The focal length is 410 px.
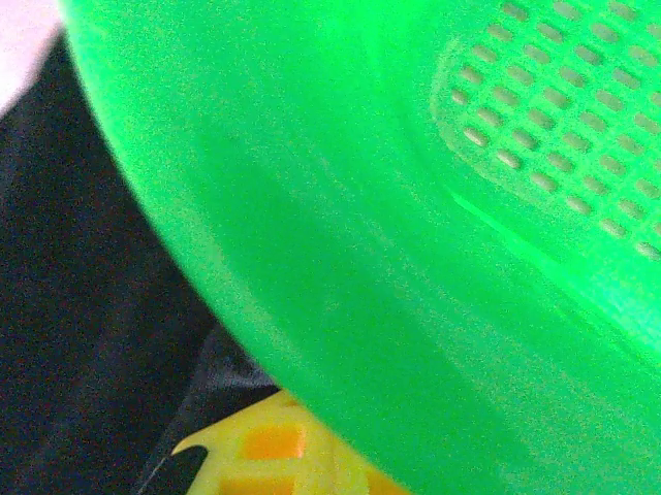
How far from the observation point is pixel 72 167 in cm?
13.1

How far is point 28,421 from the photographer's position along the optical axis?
0.453 feet

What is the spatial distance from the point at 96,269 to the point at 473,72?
0.433 ft

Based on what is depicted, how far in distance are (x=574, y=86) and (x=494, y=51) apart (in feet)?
0.083

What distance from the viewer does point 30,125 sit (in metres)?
0.132

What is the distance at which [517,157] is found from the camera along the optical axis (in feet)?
0.387

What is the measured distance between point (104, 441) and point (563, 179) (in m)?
0.159

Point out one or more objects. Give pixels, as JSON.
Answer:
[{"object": "basket wall", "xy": [413, 206]}]

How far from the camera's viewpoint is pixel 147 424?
0.405 feet

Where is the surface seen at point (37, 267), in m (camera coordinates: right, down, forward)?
(-0.096, 0.006, 0.134)

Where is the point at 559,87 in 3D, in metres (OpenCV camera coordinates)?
(0.068, -0.047, 0.116)

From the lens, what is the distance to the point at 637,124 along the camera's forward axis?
11.5 cm

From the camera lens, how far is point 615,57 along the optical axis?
0.114 metres

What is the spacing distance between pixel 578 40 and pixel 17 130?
6.93 inches

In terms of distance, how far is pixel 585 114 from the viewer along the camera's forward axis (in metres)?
0.116
